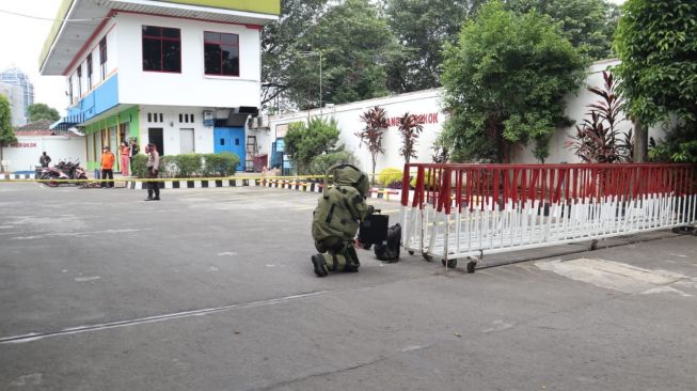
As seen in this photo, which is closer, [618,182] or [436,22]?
[618,182]

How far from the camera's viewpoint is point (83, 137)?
38.6 m

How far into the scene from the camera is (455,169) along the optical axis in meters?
6.73

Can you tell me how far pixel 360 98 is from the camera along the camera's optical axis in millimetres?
33281

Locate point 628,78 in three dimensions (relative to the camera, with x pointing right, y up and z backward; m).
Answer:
(5.06, 2.11, -10.01)

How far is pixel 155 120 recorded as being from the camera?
2516 centimetres

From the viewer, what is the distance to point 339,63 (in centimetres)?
3275

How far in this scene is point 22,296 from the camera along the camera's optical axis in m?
5.37

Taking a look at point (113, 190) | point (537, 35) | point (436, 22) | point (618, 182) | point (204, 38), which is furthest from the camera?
point (436, 22)

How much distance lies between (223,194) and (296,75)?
57.2 ft

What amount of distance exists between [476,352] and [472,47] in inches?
421

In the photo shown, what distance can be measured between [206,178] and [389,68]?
59.6 feet

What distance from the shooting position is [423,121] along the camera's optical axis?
705 inches

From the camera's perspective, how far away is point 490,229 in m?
7.30

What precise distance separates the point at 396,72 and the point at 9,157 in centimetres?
2589

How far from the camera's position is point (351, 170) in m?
6.69

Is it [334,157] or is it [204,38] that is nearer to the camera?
[334,157]

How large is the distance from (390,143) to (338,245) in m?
13.4

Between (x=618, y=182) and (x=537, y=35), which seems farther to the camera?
(x=537, y=35)

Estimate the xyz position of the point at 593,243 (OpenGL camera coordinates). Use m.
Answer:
(3.67, -0.71, -8.27)

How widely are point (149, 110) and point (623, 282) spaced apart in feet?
74.1

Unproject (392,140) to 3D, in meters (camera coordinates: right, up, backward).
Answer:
(1.53, 1.93, -19.41)

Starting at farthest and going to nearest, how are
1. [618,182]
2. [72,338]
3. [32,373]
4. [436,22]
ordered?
[436,22] > [618,182] > [72,338] > [32,373]
